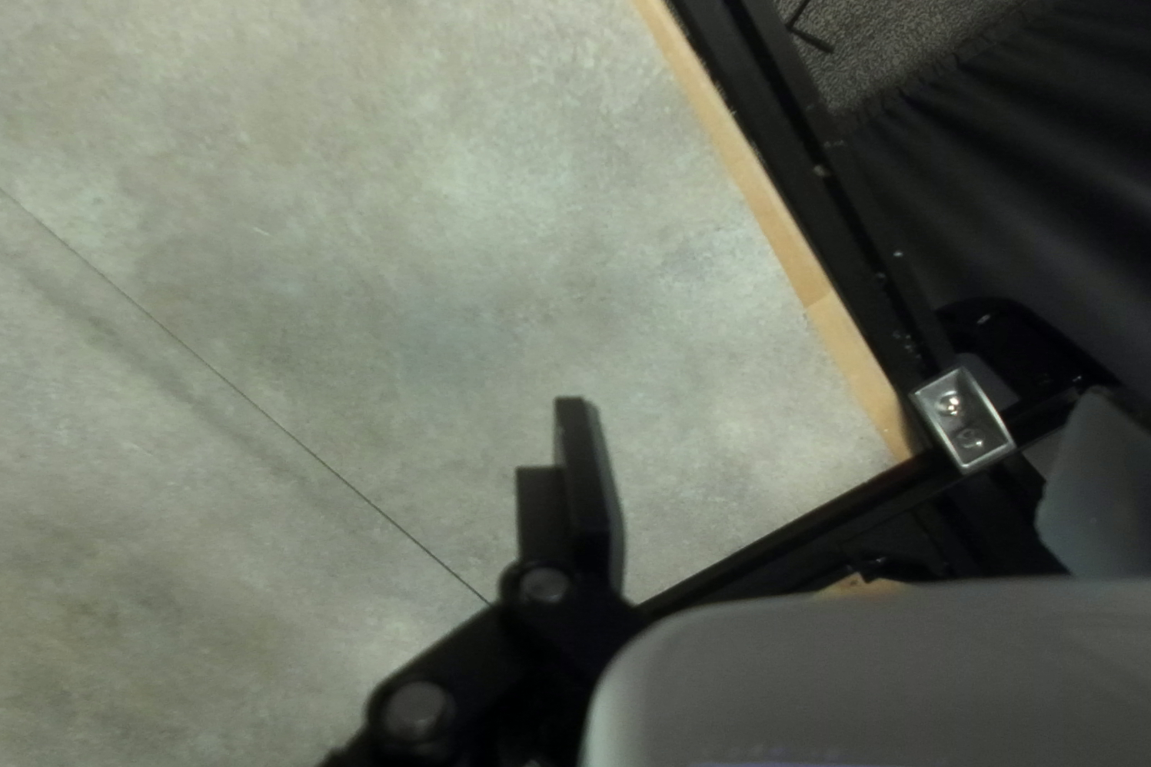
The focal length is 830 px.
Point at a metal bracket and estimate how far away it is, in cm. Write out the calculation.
Pixel: (950, 398)
Opposite edges: (935, 378), (990, 462)
Size in pixels = √((990 − 935)² + (462 − 378)²) = 100 px
Physical size ≈ 3.4 cm
Depth = focal length × physical size ÷ size in pixels = 830 × 3.4 ÷ 100 = 28.2 cm
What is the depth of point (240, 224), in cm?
23.9
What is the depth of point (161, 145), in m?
0.225
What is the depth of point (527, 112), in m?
0.225
